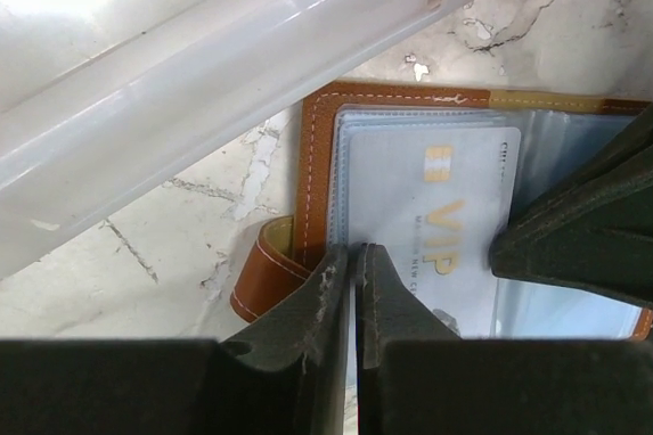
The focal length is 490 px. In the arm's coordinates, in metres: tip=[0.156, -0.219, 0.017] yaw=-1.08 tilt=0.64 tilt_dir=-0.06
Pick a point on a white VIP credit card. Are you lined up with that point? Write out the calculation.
White VIP credit card: at (430, 175)
Going straight down, the gripper lands at: (349, 242)
Offset right in the image ~ 0.023 m
Offset up in the image ~ 0.023 m
Image right, in the arm's axes = (cos(yaw), sin(yaw)) = (cos(-1.08), sin(-1.08)) = (0.471, -0.882)
Image up, in the arm's axes = (-sin(yaw), cos(yaw)) = (0.882, 0.471)
Move = offset right * image right + offset up * image up = 0.023 * (0.471, -0.882) + 0.023 * (0.882, 0.471) = (0.031, -0.009) m
New position = tip + move = (0.156, -0.219) + (0.031, -0.009) = (0.187, -0.228) m
Distance to move = sqrt(0.031**2 + (-0.009)**2) = 0.032 m
Lined up (within 0.02 m)? 0.032 >= 0.02, so no
